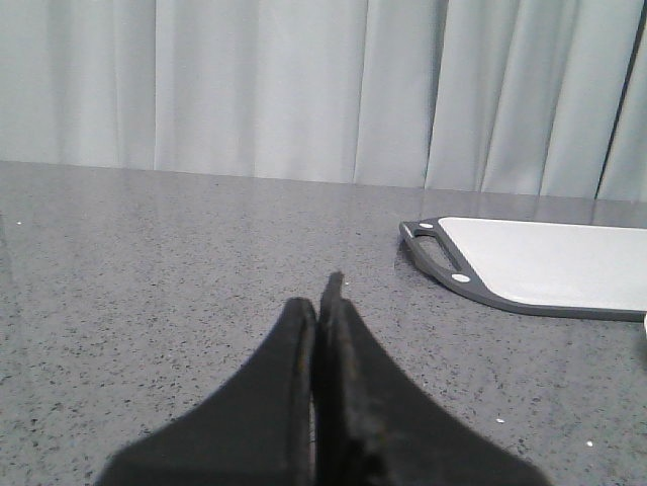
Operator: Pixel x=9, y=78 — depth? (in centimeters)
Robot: 74.2 cm.
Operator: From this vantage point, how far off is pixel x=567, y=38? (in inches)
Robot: 29.5 in.
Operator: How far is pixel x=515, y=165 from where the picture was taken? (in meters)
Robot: 0.797 m.
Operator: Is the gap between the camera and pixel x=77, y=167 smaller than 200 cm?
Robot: Yes.
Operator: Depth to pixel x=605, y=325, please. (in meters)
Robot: 0.382 m.
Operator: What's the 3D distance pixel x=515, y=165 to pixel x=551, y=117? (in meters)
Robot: 0.090 m.
